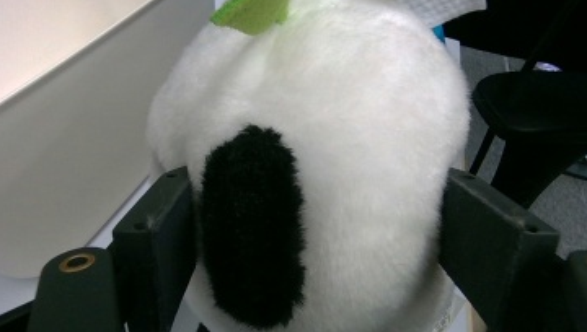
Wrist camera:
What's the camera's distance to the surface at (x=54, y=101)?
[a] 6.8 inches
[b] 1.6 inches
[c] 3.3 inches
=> a
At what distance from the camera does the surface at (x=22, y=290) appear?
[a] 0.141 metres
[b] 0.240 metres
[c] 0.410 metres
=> b
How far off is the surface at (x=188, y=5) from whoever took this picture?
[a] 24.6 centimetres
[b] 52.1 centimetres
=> a
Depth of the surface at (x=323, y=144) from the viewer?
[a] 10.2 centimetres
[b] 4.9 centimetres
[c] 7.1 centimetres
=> c
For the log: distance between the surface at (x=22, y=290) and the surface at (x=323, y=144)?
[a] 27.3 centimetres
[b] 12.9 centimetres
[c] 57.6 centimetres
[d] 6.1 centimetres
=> a
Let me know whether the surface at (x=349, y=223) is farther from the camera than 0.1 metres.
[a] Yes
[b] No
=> b
